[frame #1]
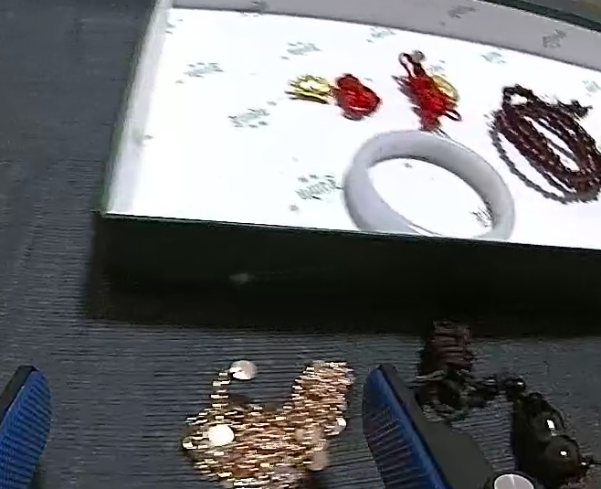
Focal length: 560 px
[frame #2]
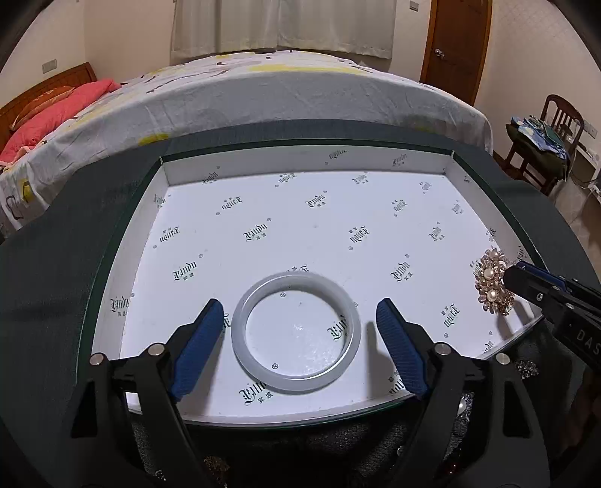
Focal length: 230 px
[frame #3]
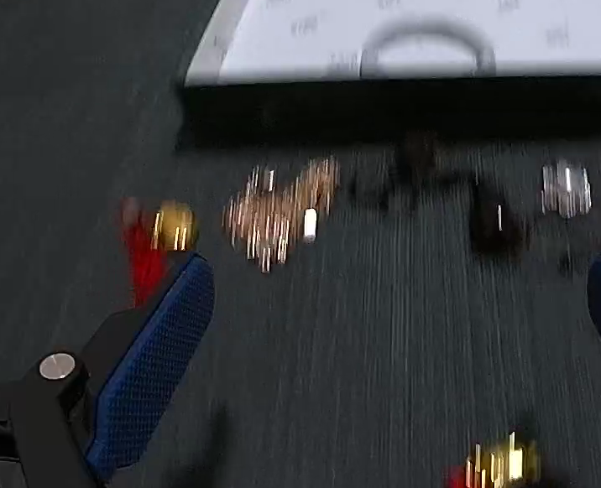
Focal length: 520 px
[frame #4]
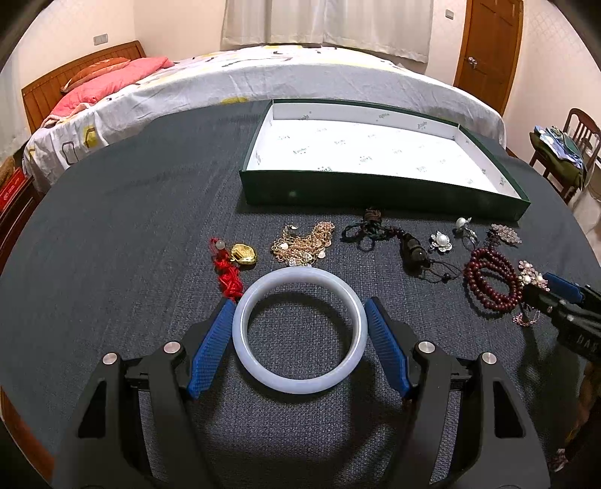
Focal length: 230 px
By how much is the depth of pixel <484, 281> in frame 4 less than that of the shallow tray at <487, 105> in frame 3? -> 0.063 m
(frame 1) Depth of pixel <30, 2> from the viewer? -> 0.295 m
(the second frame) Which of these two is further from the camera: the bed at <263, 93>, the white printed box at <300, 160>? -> the bed
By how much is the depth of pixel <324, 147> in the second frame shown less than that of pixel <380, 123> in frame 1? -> 0.042 m
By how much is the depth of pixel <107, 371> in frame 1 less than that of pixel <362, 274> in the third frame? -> 0.037 m
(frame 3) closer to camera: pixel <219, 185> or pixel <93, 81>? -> pixel <219, 185>
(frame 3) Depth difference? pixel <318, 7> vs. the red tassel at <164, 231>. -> 0.092 m
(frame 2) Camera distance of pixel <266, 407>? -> 0.093 m
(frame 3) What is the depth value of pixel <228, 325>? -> 0.184 m
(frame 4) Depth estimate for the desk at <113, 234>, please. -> 0.175 m
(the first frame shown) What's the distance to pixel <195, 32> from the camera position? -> 0.282 m
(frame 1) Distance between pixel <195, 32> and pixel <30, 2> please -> 0.116 m
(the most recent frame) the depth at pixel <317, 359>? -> 0.119 m
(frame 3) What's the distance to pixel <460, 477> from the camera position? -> 0.138 m
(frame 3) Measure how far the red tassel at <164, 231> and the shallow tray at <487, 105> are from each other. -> 0.145 m
